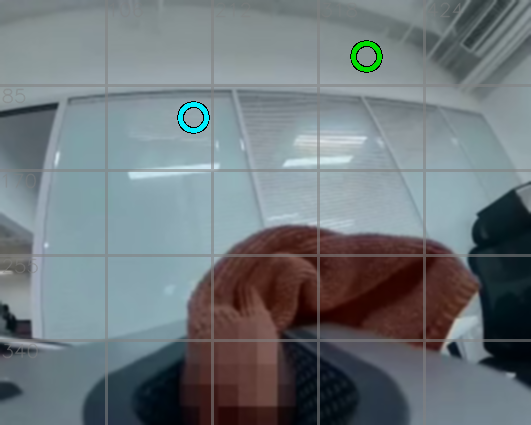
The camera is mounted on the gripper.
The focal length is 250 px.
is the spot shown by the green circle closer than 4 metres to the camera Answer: yes
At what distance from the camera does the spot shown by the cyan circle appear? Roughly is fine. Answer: about 1.5 metres
